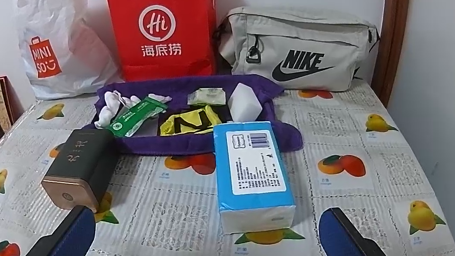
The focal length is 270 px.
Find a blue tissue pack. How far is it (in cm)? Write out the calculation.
Location: (252, 171)
Edge pixels: (216, 178), (285, 171)
Size in the image = √((285 - 216)² + (178 - 171)²) = 69 px
Physical size ≈ 8.7 cm
Distance from the camera = focal length · physical size / size in the image = 270 · 8.7 / 69 = 34.0 cm
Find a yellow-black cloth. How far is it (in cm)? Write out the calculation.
Location: (189, 121)
Edge pixels: (159, 132), (218, 115)
Size in the image = √((218 - 159)² + (132 - 115)²) = 61 px
Physical size ≈ 10.6 cm
Distance from the camera = focal length · physical size / size in the image = 270 · 10.6 / 61 = 46.9 cm
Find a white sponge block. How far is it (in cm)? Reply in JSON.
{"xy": [246, 101], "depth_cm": 44.8}
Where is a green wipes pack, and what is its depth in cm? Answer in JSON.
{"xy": [135, 119], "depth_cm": 47.7}
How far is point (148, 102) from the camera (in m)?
0.518
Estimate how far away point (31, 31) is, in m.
0.489
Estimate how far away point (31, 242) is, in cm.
30.1
